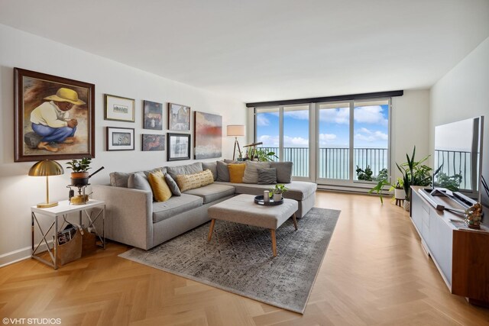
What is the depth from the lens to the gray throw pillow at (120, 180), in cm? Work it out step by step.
Edges: (109, 173), (131, 173)
Physical size across the view ~ 29.1 cm
Apparent size = 131 - 109 = 22 px
Focal length ~ 240 px
Depth = focal length * physical size / apparent size = 240 * 29.1 / 22 = 317.5 cm
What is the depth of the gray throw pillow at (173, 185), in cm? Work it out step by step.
Edges: (167, 173), (177, 196)
Physical size across the view ~ 38.6 cm
Apparent size = sqrt((177 - 167)**2 + (196 - 173)**2) = 25 px
Depth = focal length * physical size / apparent size = 240 * 38.6 / 25 = 370.6 cm
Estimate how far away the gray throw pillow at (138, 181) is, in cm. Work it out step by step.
Edges: (127, 185), (150, 185)
Physical size across the view ~ 28.8 cm
Apparent size = 150 - 127 = 23 px
Depth = focal length * physical size / apparent size = 240 * 28.8 / 23 = 300.5 cm
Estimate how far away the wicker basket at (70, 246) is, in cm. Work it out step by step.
Edges: (77, 229), (58, 266)
Physical size across the view ~ 43.7 cm
Apparent size = sqrt((77 - 58)**2 + (266 - 229)**2) = 42 px
Depth = focal length * physical size / apparent size = 240 * 43.7 / 42 = 249.7 cm
